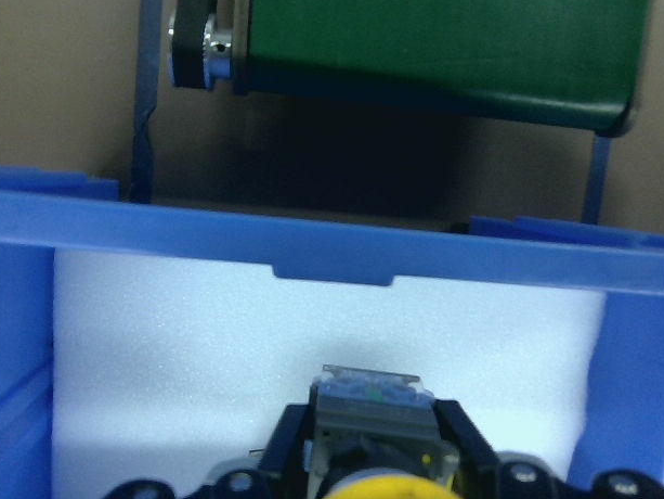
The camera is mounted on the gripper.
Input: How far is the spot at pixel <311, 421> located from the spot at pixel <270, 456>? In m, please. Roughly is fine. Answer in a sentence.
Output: The vector from the spot at pixel <311, 421> to the spot at pixel <270, 456> has a length of 0.03m.
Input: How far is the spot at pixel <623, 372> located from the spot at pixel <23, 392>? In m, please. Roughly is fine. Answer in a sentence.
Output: The vector from the spot at pixel <623, 372> to the spot at pixel <23, 392> has a length of 0.27m.
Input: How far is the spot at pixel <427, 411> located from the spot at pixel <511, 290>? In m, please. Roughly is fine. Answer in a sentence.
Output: The vector from the spot at pixel <427, 411> to the spot at pixel <511, 290> has a length of 0.13m.
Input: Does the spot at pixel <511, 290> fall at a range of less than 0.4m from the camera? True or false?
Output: True
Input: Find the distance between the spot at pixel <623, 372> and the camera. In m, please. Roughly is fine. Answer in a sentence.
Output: The spot at pixel <623, 372> appears at a camera distance of 0.24m.
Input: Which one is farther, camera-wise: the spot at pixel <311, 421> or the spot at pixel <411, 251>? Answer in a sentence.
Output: Comparing how far the spot at pixel <311, 421> and the spot at pixel <411, 251> are from the camera, the farther is the spot at pixel <311, 421>.
